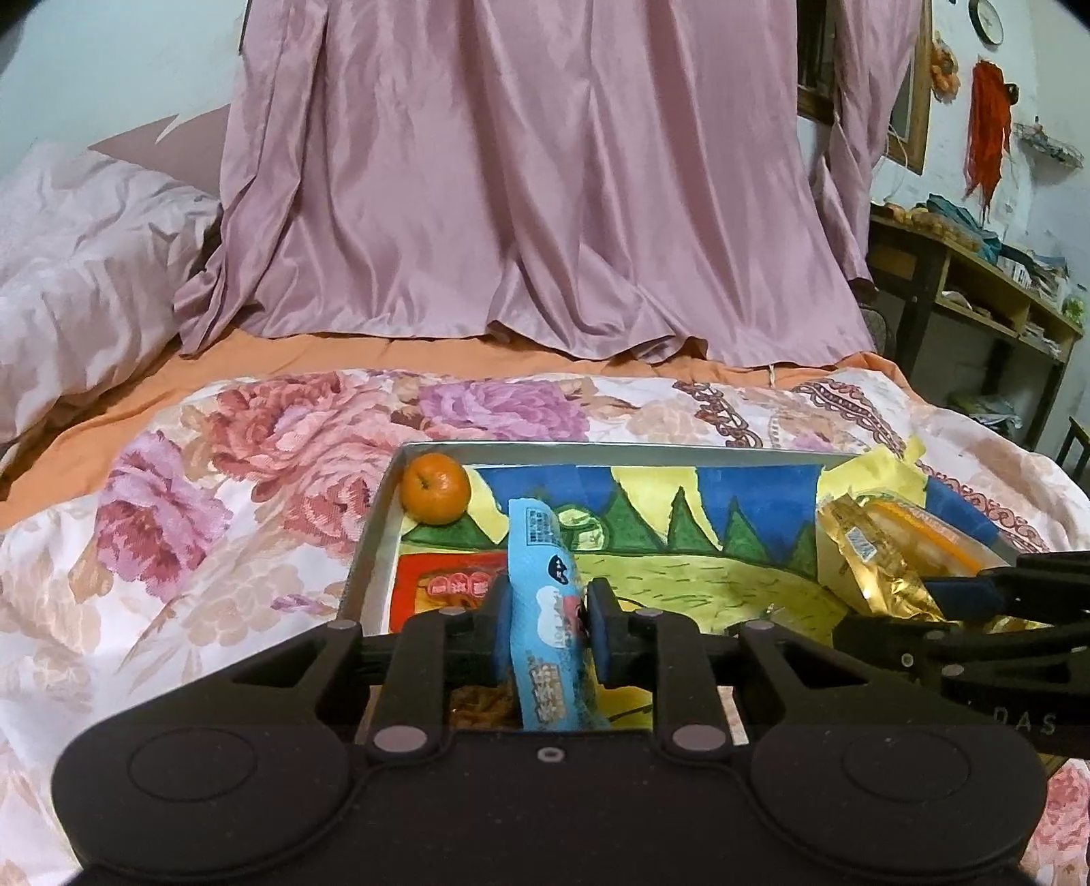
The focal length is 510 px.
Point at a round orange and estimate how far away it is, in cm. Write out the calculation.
Position in the image: (434, 489)
Edge pixels: (434, 452), (434, 526)
Size in the image = 526 - 452 = 74 px
Real size: about 3.9 cm
Depth = focal length * real size / size in the image = 510 * 3.9 / 74 = 26.9 cm
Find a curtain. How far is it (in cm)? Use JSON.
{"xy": [546, 178], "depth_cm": 61.0}
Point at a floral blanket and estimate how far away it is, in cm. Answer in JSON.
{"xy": [205, 491], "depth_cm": 27.2}
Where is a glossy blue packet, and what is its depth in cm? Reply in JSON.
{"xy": [546, 617], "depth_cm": 13.1}
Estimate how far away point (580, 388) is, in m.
0.43
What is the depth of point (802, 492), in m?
0.31
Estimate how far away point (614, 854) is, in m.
0.04
